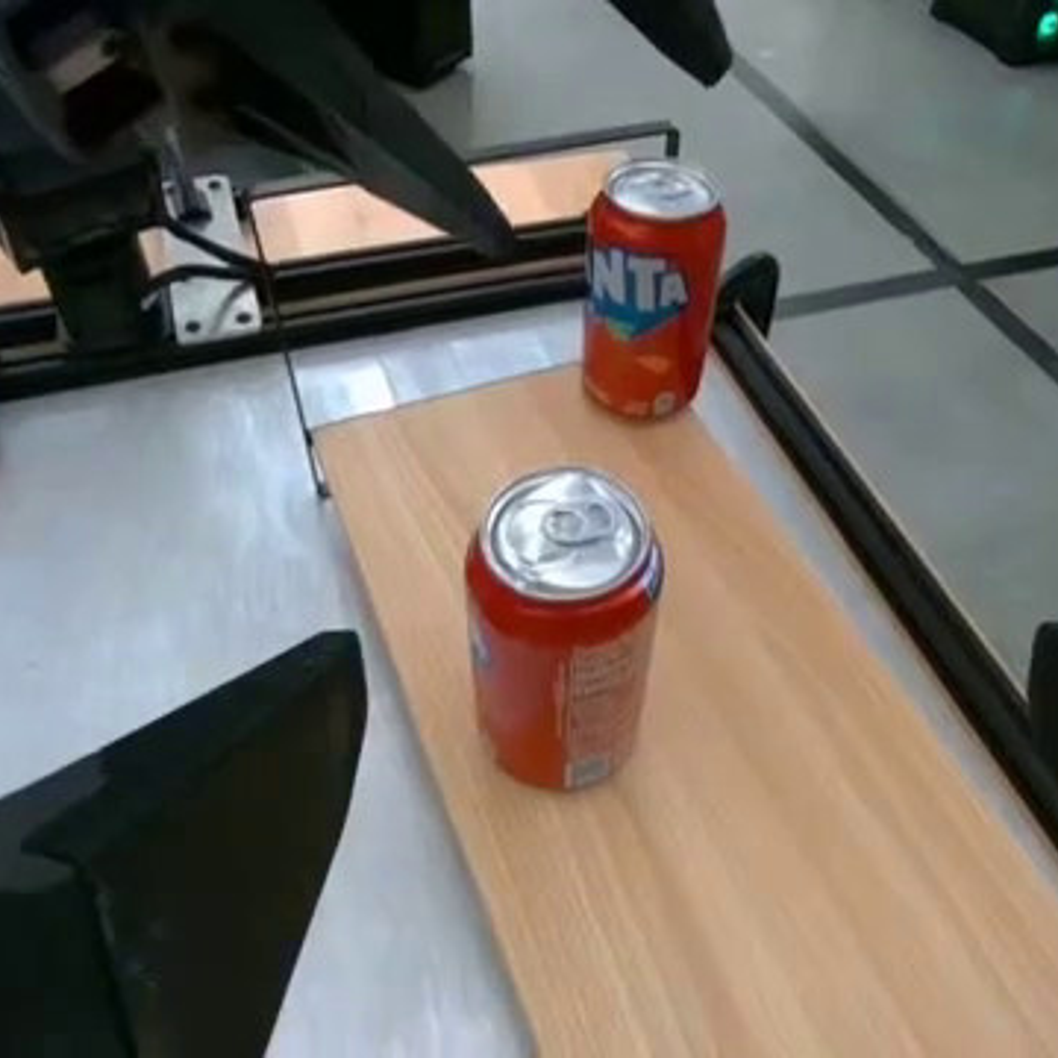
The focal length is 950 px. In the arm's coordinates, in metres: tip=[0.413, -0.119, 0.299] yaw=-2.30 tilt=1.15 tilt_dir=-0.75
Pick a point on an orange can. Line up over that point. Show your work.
Orange can: at (653, 289)
Going straight down, the gripper lands: below the picture
Offset right in the picture ~ 0.016 m
Offset up in the picture ~ 0.327 m
Picture right, in the arm's axes = (cos(yaw), sin(yaw)) = (cos(-2.30), sin(-2.30)) = (-0.666, -0.746)
Picture up, in the arm's axes = (-sin(yaw), cos(yaw)) = (0.746, -0.666)
Move = offset right * picture right + offset up * picture up = 0.016 * (-0.666, -0.746) + 0.327 * (0.746, -0.666) = (0.233, -0.230) m
Goal = tip + move = (0.413, -0.119) + (0.233, -0.230) = (0.646, -0.349) m
Distance to move = sqrt(0.233**2 + (-0.230)**2) = 0.327 m
Lined up before moving (within 0.02 m)? 0.327 >= 0.02, so no
